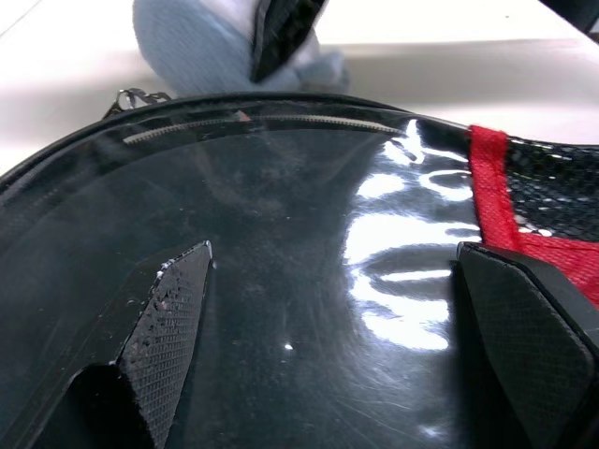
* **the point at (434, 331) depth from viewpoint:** 9.4 centimeters.
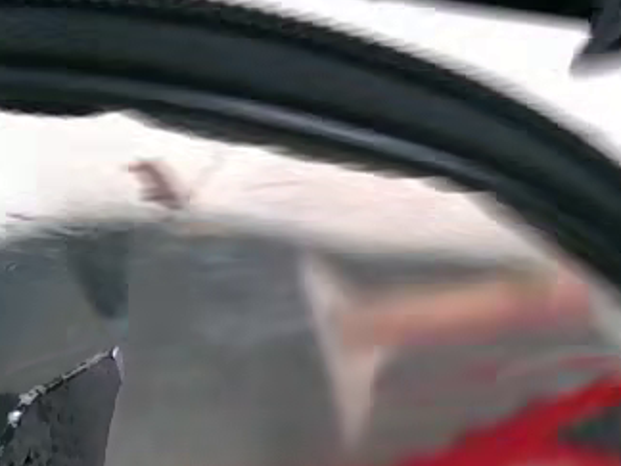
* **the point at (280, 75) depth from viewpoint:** 10.2 centimeters.
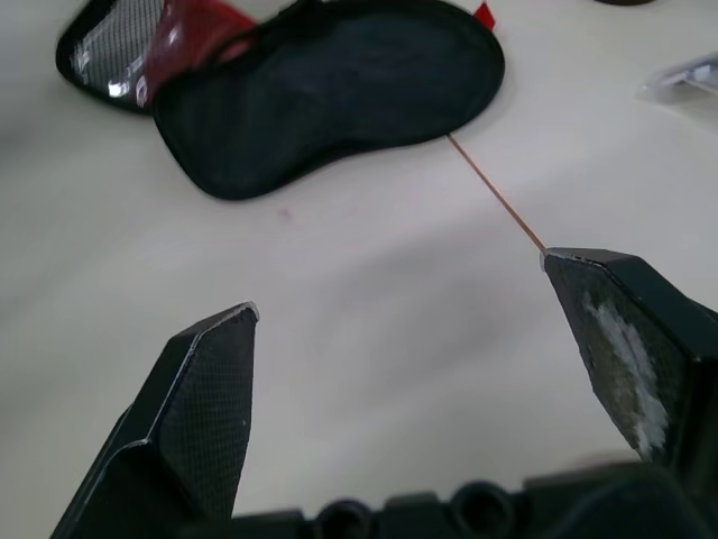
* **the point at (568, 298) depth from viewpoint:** 9.0 centimeters.
